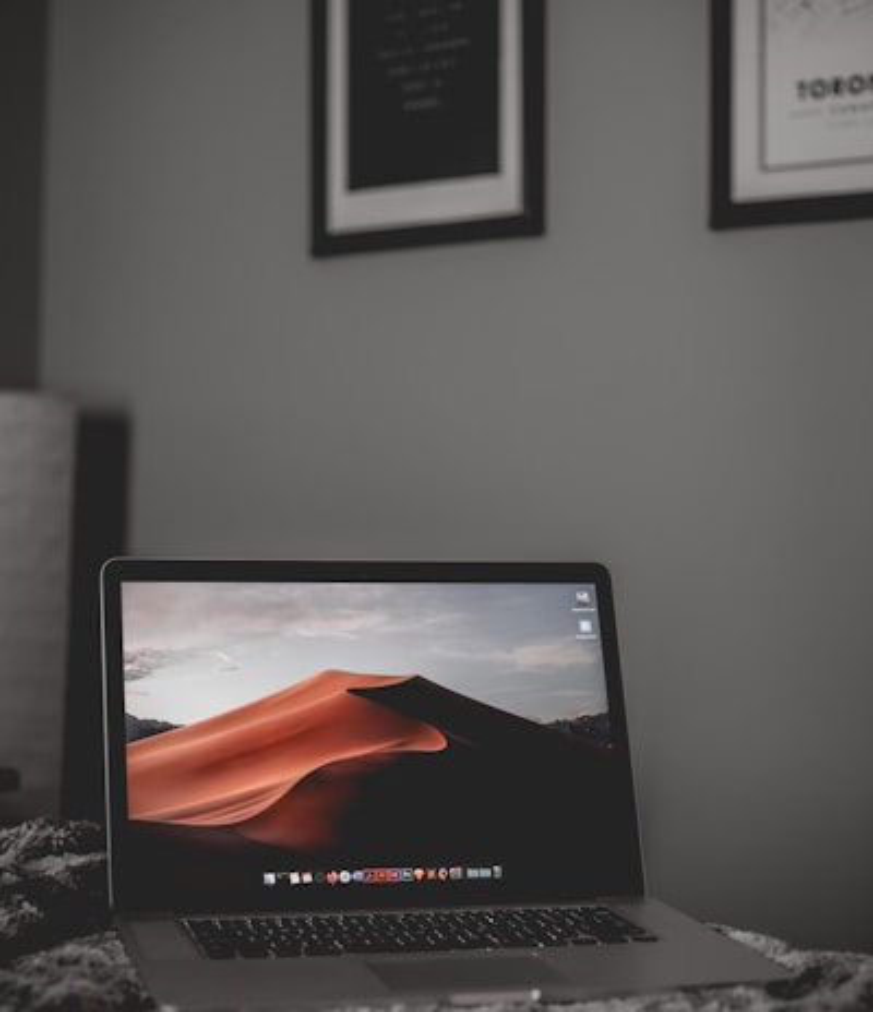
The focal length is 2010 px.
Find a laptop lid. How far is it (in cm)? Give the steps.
Location: (365, 733)
Edge pixels: (108, 729), (627, 742)
Apparent size = √((627 - 108)² + (742 - 729)²) = 519 px
True size ≈ 34.3 cm
Distance from the camera = focal length · true size / apparent size = 2010 · 34.3 / 519 = 132.8 cm
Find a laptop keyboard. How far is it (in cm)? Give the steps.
Location: (411, 932)
Edge pixels: (193, 936), (655, 936)
Apparent size = 655 - 193 = 462 px
True size ≈ 28.1 cm
Distance from the camera = focal length · true size / apparent size = 2010 · 28.1 / 462 = 122.3 cm
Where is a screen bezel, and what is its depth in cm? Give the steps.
Location: (118, 834)
Edge pixels: (105, 716), (625, 742)
Apparent size = √((625 - 105)² + (742 - 716)²) = 521 px
True size ≈ 34.3 cm
Distance from the camera = focal length · true size / apparent size = 2010 · 34.3 / 521 = 132.3 cm
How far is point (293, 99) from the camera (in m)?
1.657
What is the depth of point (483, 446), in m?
1.580
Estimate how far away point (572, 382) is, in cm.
155.2
